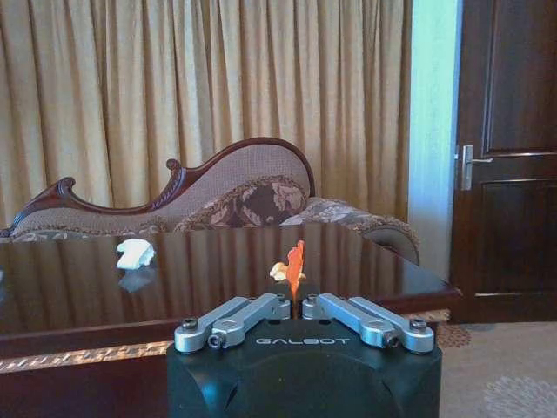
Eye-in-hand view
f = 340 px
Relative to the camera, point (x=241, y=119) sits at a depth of 96.3 inches.
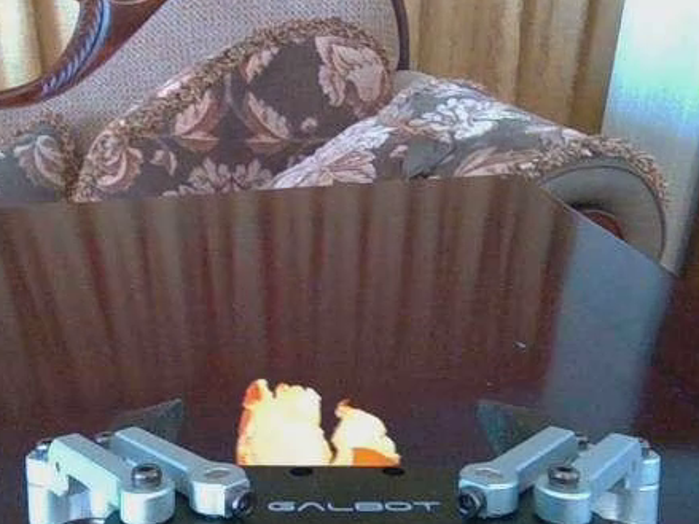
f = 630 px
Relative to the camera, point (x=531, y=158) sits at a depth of 36.4 inches.
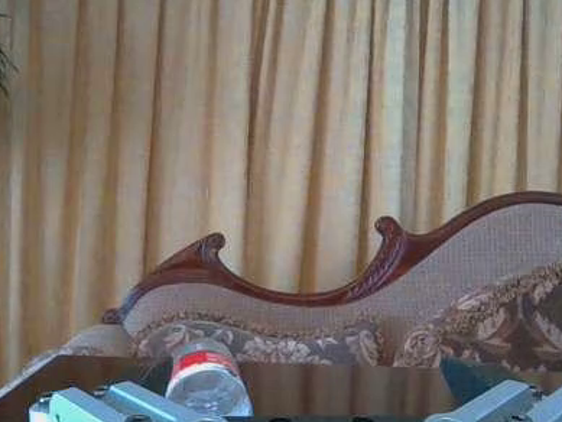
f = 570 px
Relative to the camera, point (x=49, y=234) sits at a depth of 90.9 inches.
